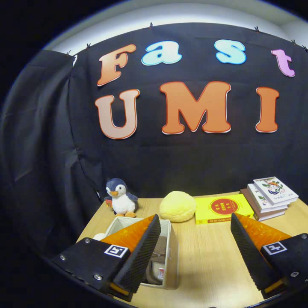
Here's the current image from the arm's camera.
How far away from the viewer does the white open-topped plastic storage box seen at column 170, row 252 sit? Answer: The camera is 27.2 centimeters from the white open-topped plastic storage box seen at column 170, row 252.
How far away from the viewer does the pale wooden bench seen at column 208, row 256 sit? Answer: The camera is 31.9 centimeters from the pale wooden bench seen at column 208, row 256.
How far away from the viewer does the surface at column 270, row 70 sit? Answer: The camera is 45.6 centimeters from the surface at column 270, row 70.
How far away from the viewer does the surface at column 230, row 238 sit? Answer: The camera is 37.5 centimeters from the surface at column 230, row 238.
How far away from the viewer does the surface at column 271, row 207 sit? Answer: The camera is 38.7 centimeters from the surface at column 271, row 207.
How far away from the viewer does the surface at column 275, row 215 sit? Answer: The camera is 37.7 centimeters from the surface at column 275, row 215.
